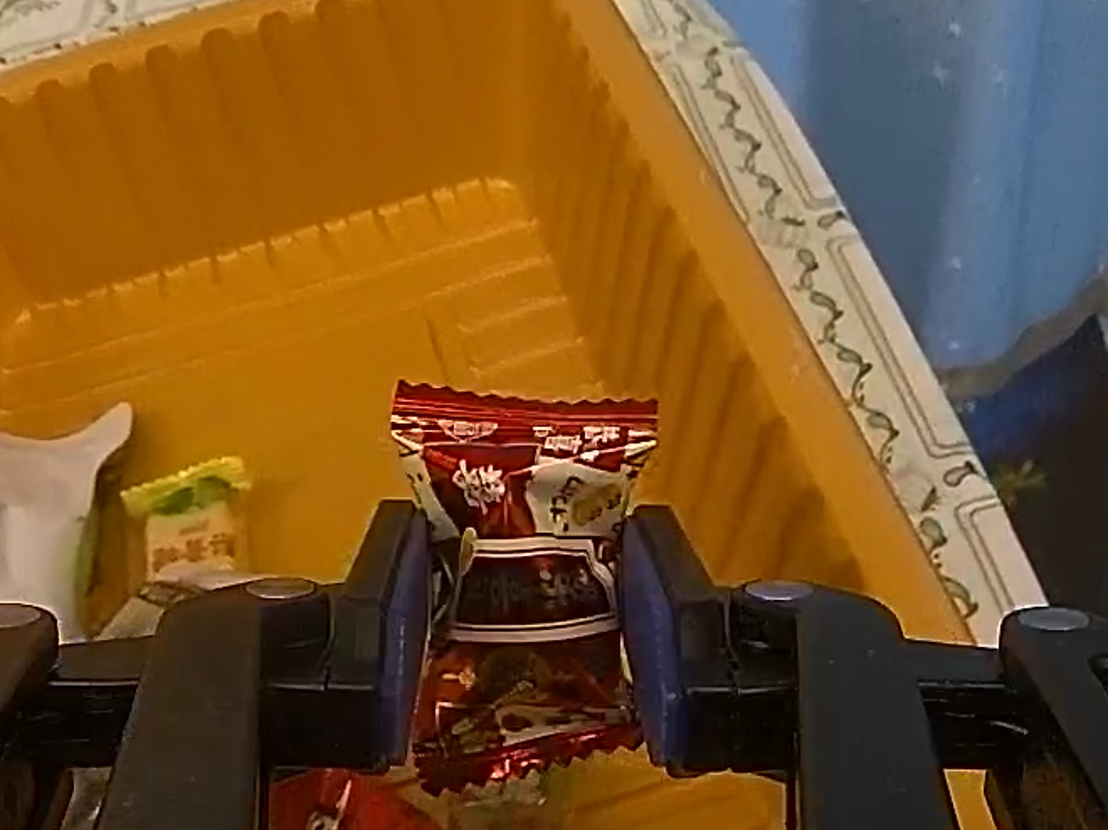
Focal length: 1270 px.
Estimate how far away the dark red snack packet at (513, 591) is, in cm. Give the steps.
True size ≈ 4.3 cm
Edges: (502, 779), (525, 400)
Size in pixels = √((525 − 502)² + (779 − 400)²) = 380 px
Depth = focal length × true size / size in pixels = 1270 × 4.3 / 380 = 14.4 cm
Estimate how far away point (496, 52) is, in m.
0.35
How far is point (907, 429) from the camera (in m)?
0.28
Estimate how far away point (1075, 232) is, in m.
1.08
